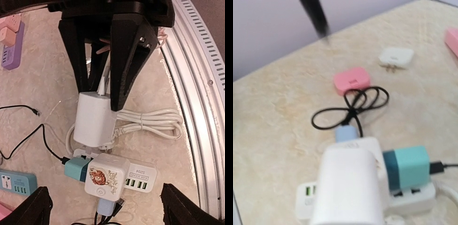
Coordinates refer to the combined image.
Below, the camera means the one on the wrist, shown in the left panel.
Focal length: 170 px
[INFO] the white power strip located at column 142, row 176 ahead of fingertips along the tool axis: 13 centimeters
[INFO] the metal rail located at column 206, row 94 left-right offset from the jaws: 20 centimeters right
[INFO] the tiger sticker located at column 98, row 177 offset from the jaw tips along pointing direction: 10 centimeters
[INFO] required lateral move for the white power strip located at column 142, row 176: Right
